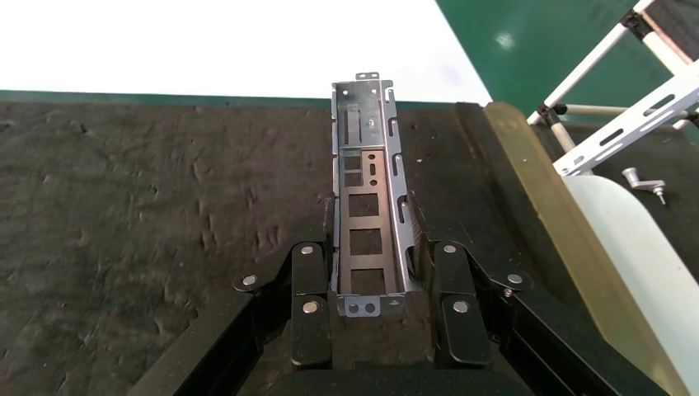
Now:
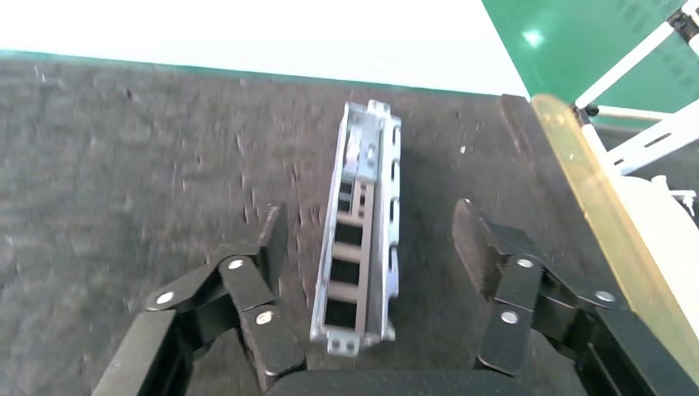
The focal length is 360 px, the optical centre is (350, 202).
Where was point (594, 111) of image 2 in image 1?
[563, 109]
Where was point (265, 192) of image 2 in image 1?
[222, 217]
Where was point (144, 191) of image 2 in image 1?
[100, 225]
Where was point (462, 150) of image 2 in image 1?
[419, 162]
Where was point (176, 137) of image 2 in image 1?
[132, 168]
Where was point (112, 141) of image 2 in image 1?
[66, 177]
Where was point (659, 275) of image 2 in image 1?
[612, 269]
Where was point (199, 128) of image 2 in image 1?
[155, 158]
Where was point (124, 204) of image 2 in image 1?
[80, 239]
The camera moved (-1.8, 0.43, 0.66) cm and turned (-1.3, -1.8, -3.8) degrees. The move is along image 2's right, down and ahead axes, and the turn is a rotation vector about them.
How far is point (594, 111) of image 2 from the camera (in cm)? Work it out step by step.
Same point in image 1: (563, 109)
Lens distortion: small
With the camera's turn undone = (563, 109) rotated by (1.3, 1.8, 3.8) degrees = (586, 113)
Parallax in x = 586 − 594 = -8 px, too small to triangulate
Estimated depth ≈ 96.7 cm
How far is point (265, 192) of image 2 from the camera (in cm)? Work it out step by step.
Same point in image 1: (222, 217)
Lens distortion: small
With the camera's turn undone = (222, 217) rotated by (1.3, 1.8, 3.8) degrees = (234, 201)
Parallax in x = 234 − 265 = -31 px
Pixels from centre = 234 − 350 = -116 px
Depth = (focal length × move right − pixels from centre × move ahead) / parallax = (360 × (-1.8) − (-116) × 0.66) / (-31) = (-648 − (-76.56)) / (-31) = -571.44 / (-31) = 18.4 cm
